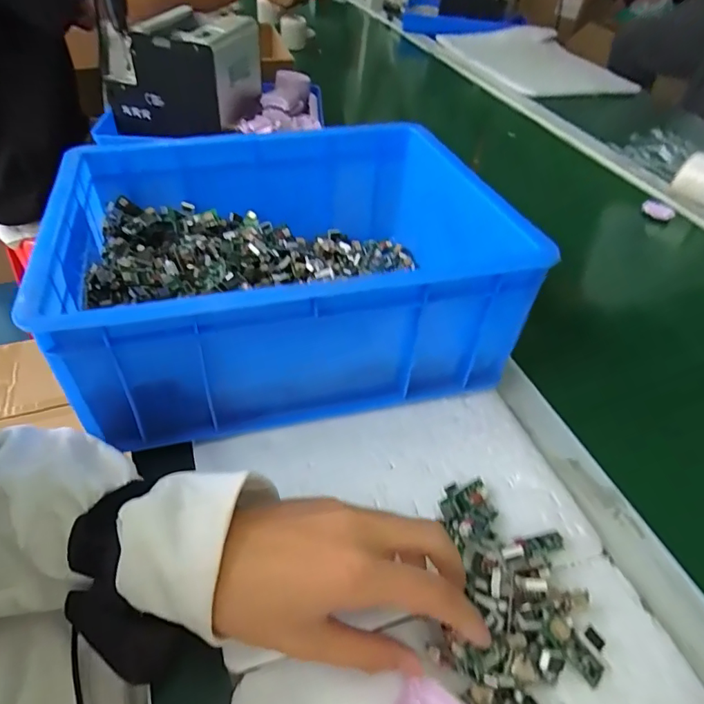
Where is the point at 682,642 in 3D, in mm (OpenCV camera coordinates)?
(194, 172, 298)

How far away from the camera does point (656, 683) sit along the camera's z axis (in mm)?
272

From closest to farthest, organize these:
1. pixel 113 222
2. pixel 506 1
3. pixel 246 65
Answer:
pixel 113 222, pixel 246 65, pixel 506 1

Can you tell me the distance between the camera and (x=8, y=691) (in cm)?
27.7

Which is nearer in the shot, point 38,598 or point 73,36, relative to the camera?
point 38,598

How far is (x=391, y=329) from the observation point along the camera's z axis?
33.4 cm

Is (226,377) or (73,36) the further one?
(73,36)

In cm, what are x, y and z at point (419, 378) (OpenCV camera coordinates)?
(5.1, 2.1, 38.3)

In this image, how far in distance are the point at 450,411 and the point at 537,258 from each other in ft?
0.451

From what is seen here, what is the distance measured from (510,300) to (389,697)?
0.252m

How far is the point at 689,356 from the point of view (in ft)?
2.608

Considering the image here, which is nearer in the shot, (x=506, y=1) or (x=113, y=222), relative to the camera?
(x=113, y=222)

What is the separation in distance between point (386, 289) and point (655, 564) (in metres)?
0.260

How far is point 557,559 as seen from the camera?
12.53 inches

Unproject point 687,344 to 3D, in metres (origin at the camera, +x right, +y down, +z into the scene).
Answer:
(0.519, -0.011, 0.797)

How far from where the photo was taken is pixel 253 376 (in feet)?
1.100

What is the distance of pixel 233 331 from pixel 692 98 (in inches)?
55.55

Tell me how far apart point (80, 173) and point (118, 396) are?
0.696ft

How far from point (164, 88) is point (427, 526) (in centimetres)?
62.3

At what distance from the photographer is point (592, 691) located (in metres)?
0.267

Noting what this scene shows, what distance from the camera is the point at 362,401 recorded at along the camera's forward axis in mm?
381

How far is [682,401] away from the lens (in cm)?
80.6

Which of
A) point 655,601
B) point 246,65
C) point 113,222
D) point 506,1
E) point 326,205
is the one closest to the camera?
point 655,601
